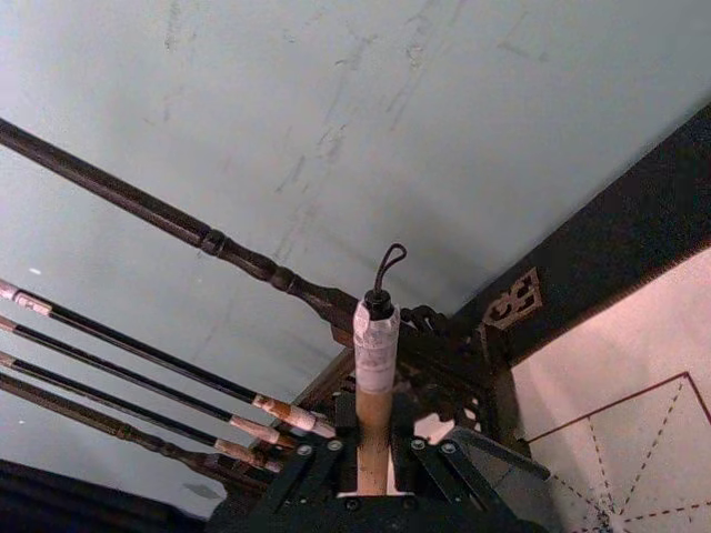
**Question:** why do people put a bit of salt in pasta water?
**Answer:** it seasons the pasta while it cooks so it doesn't taste bland.

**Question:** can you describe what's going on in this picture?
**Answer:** a black gripper is holding an upright brush-like stick with a pale, wrapped-looking upper part. behind it is a dark carved wooden rack with several long thin sticks hanging in a row, against a scuffed pale blue-grey wall. on the right there's a light sheet printed with reddish solid and dashed lines.

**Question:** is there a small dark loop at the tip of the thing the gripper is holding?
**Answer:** yes, there is

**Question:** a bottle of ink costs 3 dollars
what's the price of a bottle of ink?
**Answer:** a bottle of ink costs 3 dollars.

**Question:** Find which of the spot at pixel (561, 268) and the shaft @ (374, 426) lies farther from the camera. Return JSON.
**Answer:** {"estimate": "spot at pixel (561, 268)"}

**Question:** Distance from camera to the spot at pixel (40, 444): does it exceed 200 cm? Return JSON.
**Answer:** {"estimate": false}

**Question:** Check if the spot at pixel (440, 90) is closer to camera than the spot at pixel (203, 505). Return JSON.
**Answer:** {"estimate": true}

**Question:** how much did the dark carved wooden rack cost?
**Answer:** i can't tell what it cost from a photo.

